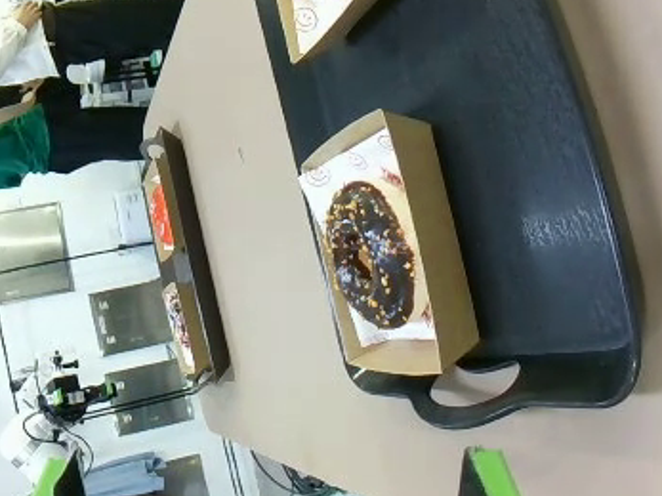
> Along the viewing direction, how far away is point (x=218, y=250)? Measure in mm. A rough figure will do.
Approx. 903 mm
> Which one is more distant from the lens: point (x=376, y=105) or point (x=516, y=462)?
Point (x=376, y=105)
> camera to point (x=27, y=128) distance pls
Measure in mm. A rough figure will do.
Approx. 2740 mm
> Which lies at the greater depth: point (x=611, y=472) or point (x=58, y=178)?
Point (x=58, y=178)
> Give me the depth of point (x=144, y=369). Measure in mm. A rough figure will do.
Approx. 4348 mm
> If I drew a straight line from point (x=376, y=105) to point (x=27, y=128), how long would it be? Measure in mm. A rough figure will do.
Approx. 2686 mm
